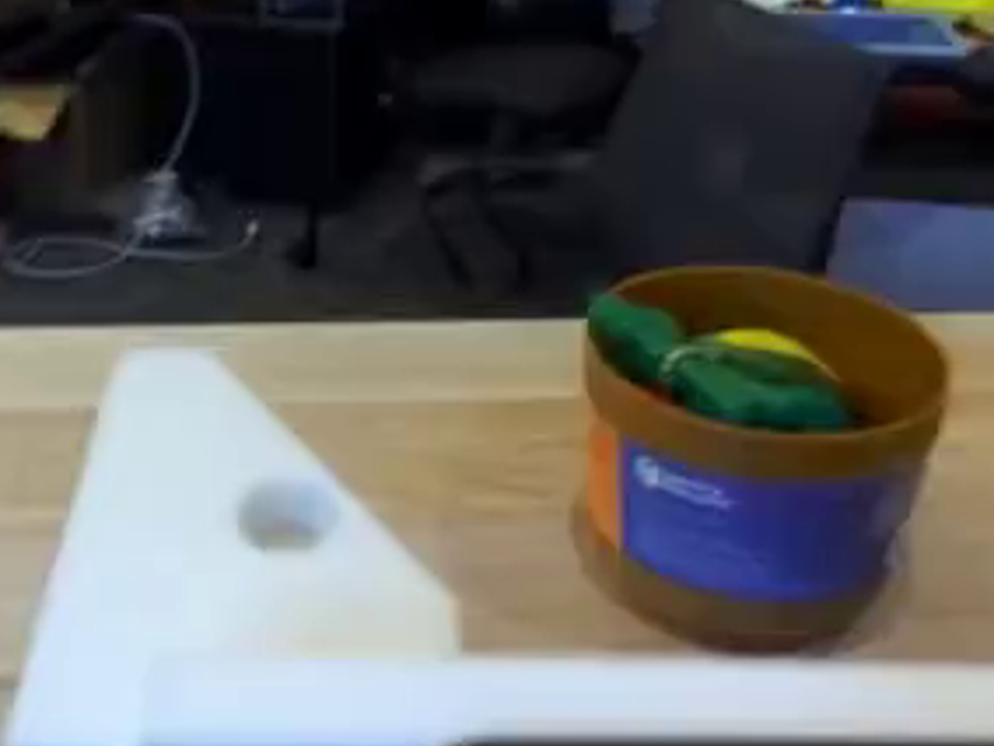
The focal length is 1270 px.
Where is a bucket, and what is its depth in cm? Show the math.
Location: (736, 523)
Endpoints: (592, 404), (911, 510)
Size in the image = √((911 - 592)² + (510 - 404)²) = 336 px
Physical size ≈ 11.8 cm
Depth = focal length · physical size / size in the image = 1270 · 11.8 / 336 = 44.6 cm
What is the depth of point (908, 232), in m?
1.632
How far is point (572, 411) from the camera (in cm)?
62.8
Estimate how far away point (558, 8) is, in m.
3.527
